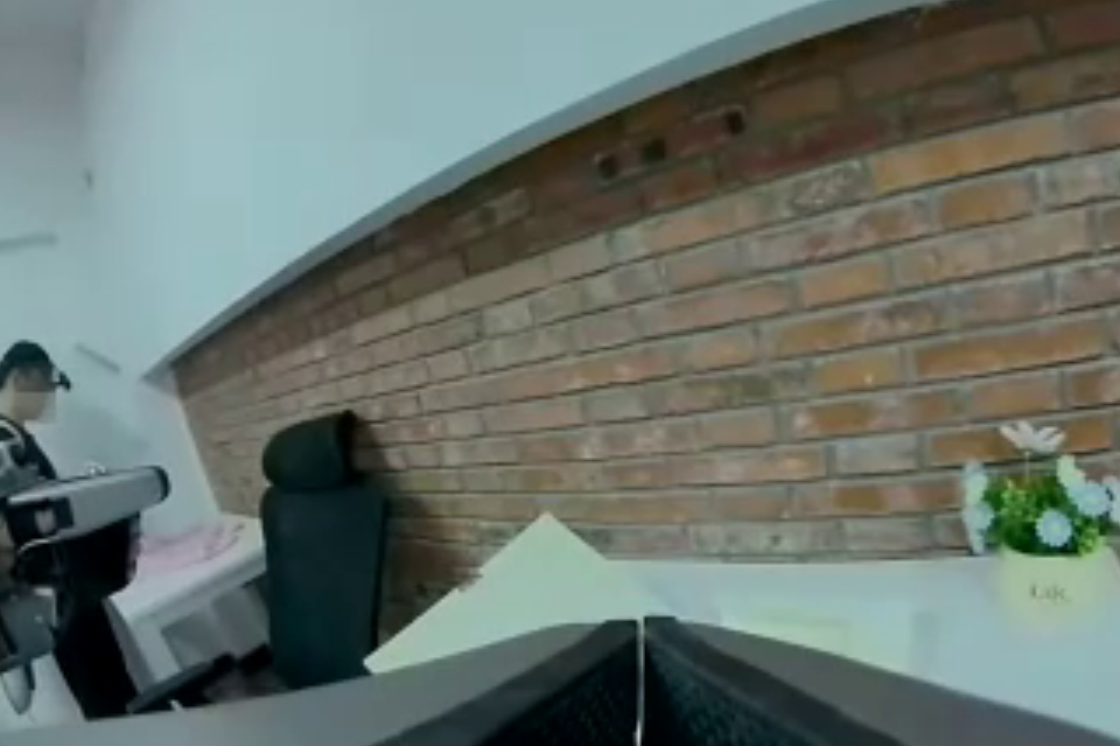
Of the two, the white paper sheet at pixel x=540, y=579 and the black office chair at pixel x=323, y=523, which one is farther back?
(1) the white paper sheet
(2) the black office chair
2
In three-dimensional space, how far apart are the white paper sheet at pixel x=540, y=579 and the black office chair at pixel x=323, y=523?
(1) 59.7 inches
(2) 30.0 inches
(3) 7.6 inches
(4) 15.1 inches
2
